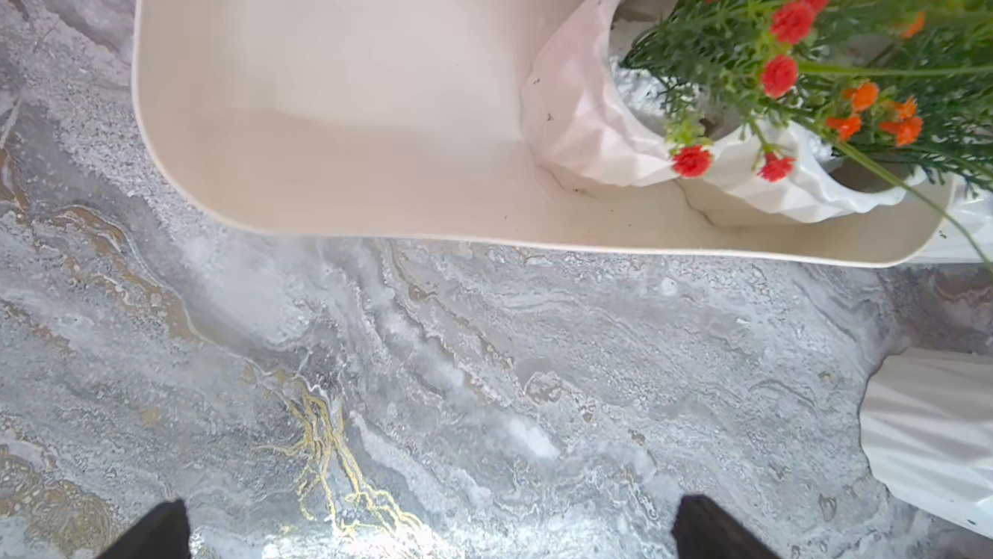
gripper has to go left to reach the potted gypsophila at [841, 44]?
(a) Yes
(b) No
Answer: (b) No
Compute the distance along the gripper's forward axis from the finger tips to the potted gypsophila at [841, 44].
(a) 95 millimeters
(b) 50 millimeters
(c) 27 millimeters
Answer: (a) 95 millimeters
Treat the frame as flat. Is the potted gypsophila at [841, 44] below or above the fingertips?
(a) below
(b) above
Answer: (b) above
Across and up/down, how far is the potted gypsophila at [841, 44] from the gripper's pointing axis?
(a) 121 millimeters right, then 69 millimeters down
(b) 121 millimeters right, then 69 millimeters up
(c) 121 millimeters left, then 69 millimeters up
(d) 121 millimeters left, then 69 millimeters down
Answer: (b) 121 millimeters right, then 69 millimeters up
